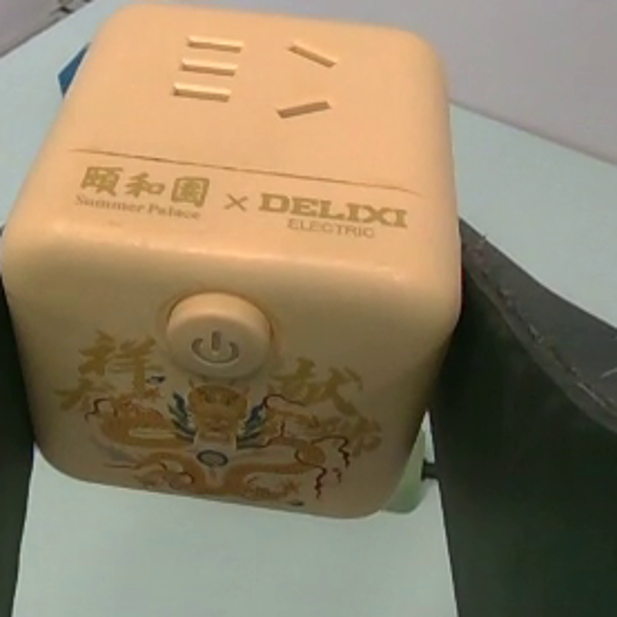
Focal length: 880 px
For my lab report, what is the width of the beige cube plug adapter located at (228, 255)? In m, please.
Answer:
Just about 0.057 m.
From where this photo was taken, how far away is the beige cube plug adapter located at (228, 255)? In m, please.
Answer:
I'd say 0.106 m.
